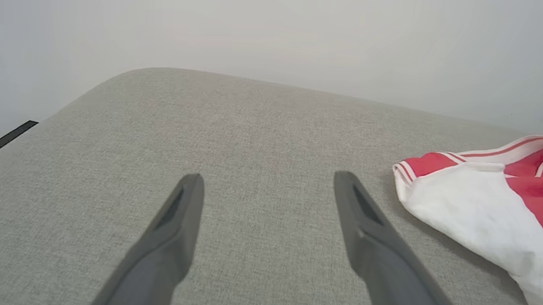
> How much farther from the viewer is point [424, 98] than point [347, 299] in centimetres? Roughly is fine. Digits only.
46
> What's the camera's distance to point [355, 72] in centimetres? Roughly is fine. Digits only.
67
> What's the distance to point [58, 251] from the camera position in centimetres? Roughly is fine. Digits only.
24
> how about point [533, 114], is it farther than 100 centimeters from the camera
nope
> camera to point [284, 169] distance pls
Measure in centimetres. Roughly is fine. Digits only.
32
